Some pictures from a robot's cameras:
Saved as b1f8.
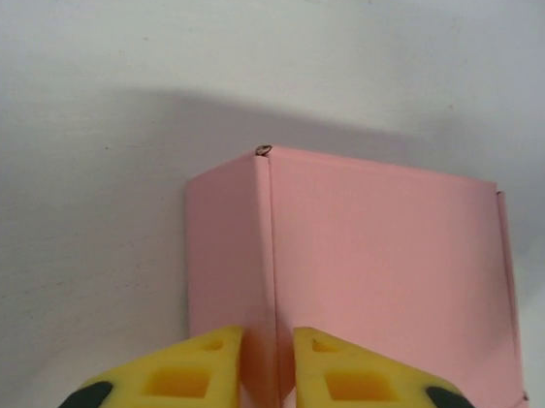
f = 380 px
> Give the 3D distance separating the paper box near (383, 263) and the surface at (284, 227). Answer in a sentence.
The segment joining the paper box near (383, 263) and the surface at (284, 227) has a length of 0.042m.
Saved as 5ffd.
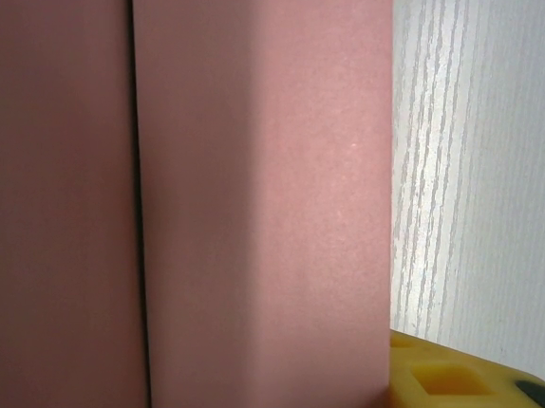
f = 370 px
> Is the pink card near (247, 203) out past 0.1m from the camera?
Nope
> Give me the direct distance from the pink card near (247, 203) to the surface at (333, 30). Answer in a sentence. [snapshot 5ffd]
From the pink card near (247, 203) to the surface at (333, 30) it is 0.029m.
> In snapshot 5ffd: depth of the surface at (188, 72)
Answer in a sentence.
The surface at (188, 72) sits 0.058m from the camera.
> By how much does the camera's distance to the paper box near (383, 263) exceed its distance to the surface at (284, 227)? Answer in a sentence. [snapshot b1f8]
From the viewpoint, the paper box near (383, 263) is farther than the surface at (284, 227) by approximately 0.024m.
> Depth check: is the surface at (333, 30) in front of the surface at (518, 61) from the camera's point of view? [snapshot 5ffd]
Yep
